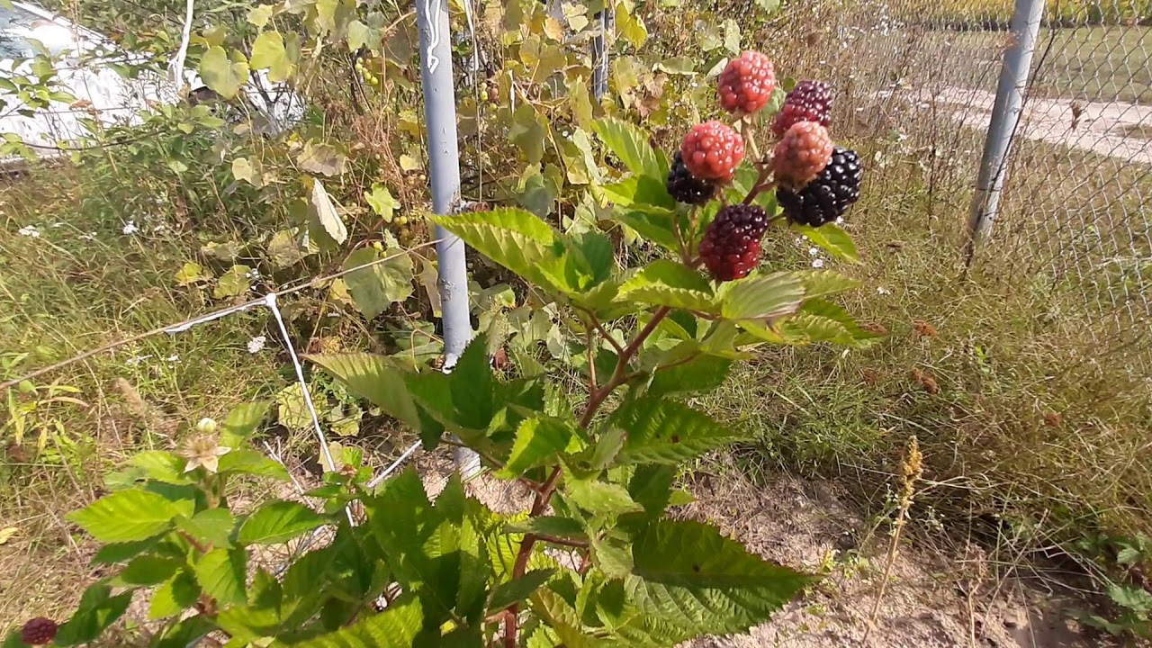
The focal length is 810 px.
In this picture, how far from the camera is the leaf with hole seen at (x=279, y=522)? Roughly is fine. Roughly 34 cm.
depth from camera for the large green leaf seen at (x=706, y=578)
Roughly is fine. Looks like 32 cm.
Measure the ripe black blackberry seen at (x=825, y=192) to the leaf with hole seen at (x=279, y=522), straight line. Roughly is fine. 25 cm or so.
